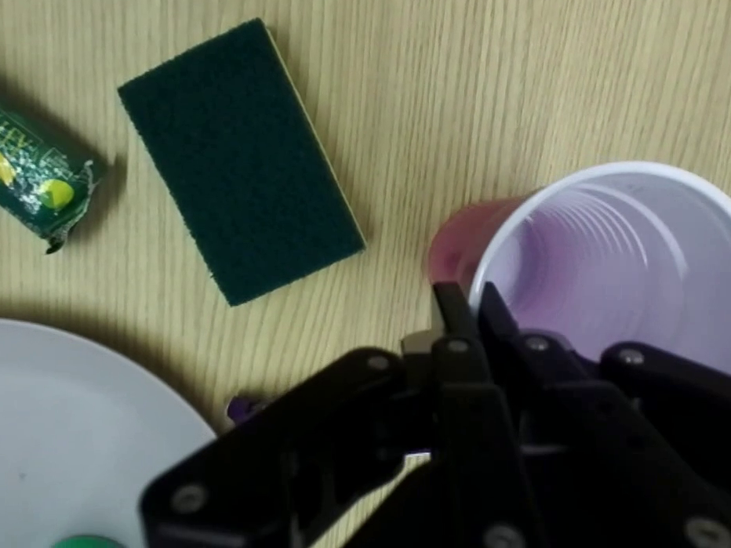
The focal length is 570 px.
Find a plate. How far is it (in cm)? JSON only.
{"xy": [20, 429], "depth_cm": 29.3}
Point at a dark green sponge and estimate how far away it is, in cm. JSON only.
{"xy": [215, 110], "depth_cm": 24.9}
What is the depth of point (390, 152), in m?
0.270
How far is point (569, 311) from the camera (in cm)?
24.0
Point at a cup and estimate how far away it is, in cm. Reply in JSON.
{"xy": [619, 256], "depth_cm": 20.8}
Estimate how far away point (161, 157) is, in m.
0.253
